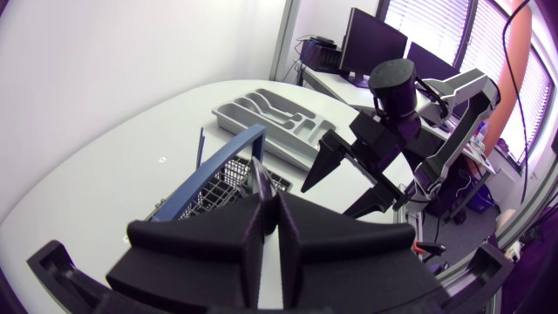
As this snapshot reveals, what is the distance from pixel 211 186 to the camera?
296mm

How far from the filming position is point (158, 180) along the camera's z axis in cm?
41.0

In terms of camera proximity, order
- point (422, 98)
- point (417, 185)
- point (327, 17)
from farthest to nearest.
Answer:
point (327, 17) → point (417, 185) → point (422, 98)

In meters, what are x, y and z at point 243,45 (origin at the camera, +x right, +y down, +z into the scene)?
(-0.154, -0.547, 1.021)

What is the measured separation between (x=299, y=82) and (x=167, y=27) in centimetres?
124.3

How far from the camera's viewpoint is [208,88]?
0.831 meters

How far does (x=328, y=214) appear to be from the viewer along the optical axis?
62 millimetres

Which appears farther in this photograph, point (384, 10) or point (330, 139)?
point (384, 10)

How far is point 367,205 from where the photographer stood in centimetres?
21.0

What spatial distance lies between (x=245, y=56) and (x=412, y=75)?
1.042 m

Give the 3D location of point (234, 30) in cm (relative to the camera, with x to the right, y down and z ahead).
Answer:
(-18.5, -57.3, 89.2)

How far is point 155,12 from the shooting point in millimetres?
468

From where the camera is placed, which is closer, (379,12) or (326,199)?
(326,199)

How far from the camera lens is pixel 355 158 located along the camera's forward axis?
10.01 inches

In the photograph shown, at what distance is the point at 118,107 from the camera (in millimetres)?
514

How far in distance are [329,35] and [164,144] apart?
2.043 m

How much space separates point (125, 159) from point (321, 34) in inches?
84.77

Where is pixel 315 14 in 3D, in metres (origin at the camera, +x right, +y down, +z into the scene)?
(0.484, -1.395, 1.796)

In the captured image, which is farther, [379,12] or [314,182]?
[379,12]

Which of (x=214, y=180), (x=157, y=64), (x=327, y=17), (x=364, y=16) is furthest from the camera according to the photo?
(x=327, y=17)

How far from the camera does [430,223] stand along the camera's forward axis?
1230mm

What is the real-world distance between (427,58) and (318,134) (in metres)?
1.468

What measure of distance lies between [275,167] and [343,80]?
44.44 inches
